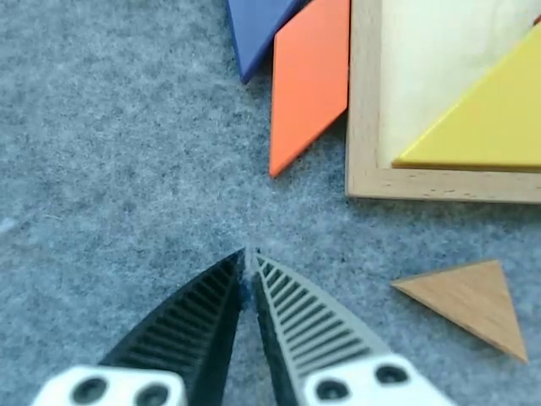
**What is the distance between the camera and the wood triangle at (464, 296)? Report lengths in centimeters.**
approximately 11.8 cm

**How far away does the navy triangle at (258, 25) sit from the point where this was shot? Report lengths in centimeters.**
approximately 12.5 cm

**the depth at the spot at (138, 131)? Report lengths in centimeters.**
approximately 13.5 cm

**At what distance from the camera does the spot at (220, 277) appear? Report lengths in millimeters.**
approximately 109 mm

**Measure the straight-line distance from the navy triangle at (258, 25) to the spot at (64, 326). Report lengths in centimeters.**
approximately 12.1 cm

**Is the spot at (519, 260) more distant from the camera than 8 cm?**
yes

